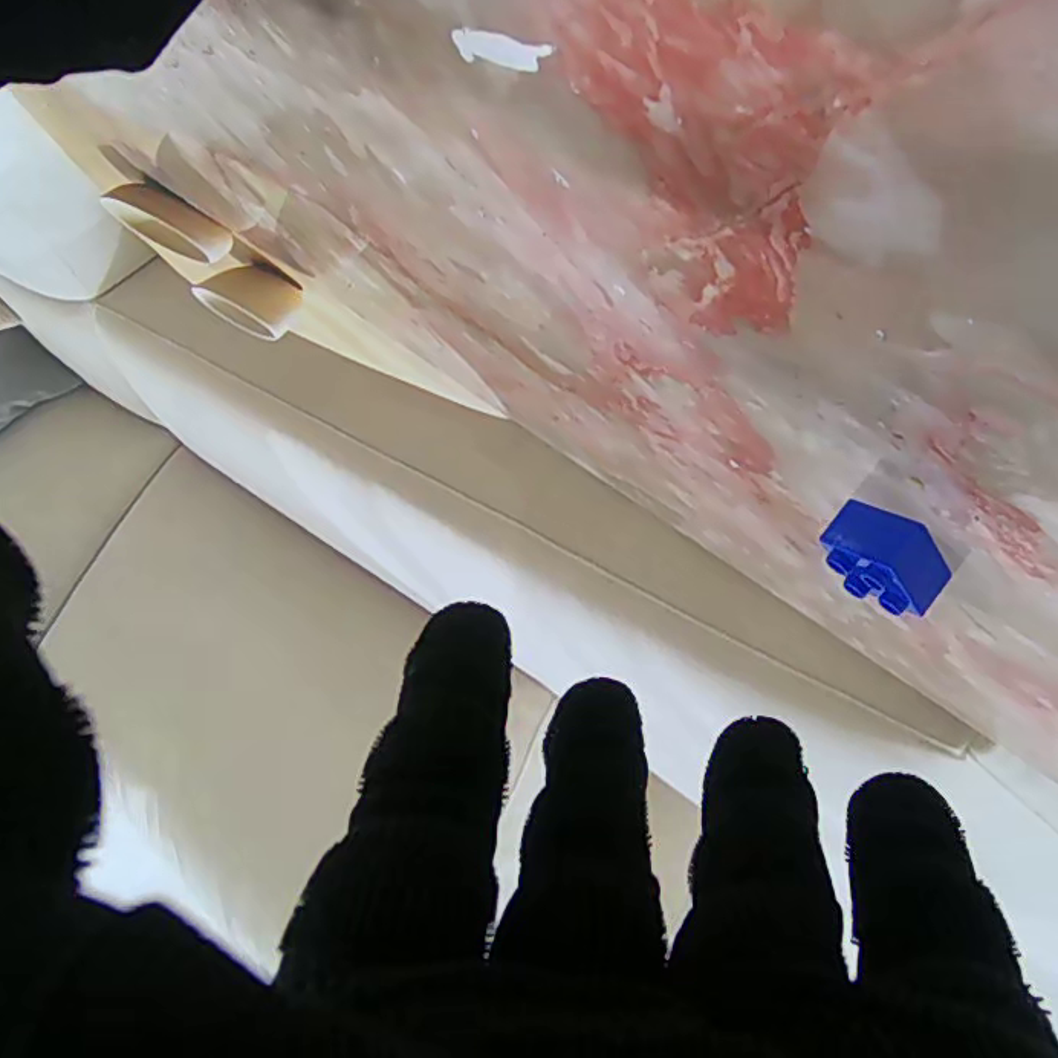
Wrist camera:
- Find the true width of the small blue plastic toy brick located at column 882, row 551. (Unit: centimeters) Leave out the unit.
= 3.0
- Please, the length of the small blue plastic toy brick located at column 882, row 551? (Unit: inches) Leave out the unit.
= 1.7
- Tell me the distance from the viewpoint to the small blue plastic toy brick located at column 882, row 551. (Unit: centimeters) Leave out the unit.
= 27.0
